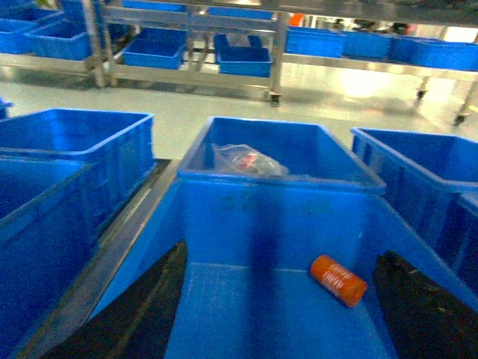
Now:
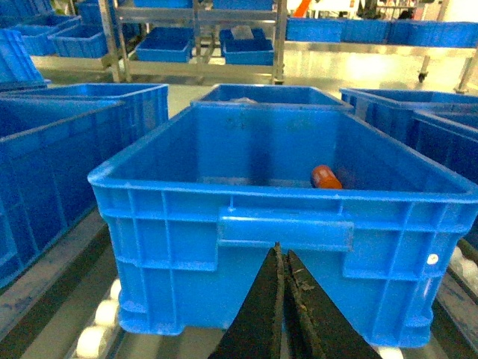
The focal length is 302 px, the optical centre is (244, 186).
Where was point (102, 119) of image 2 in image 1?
[55, 201]
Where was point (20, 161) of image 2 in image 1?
out of view
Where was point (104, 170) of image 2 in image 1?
out of view
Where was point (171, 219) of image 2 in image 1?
out of view
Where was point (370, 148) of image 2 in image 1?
hidden
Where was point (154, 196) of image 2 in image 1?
out of view
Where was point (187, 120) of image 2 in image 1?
[171, 211]
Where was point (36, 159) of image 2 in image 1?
out of view
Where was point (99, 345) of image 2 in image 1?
out of view
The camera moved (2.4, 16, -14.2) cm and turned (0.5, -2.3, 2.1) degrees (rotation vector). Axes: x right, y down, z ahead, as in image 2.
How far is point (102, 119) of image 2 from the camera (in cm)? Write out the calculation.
Same point in image 1: (55, 201)
Lens distortion: small
Without the rotation = (55, 201) rotated by (-0.5, 2.3, -2.1) degrees = (72, 210)
Shift in y = 210 - 119 = 91 px
Pixels from centre = 210 - 186 = 24 px
Depth = (focal length * move down - pixels from centre * move ahead) / shift = (302 * 16 - 24 * (-14.2)) / 91 = (4832 - (-340.8)) / 91 = 5172.8 / 91 = 56.8 cm
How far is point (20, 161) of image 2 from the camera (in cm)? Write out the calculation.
Same point in image 1: out of view, so can't triangulate
Depth ≈ 36.0 cm
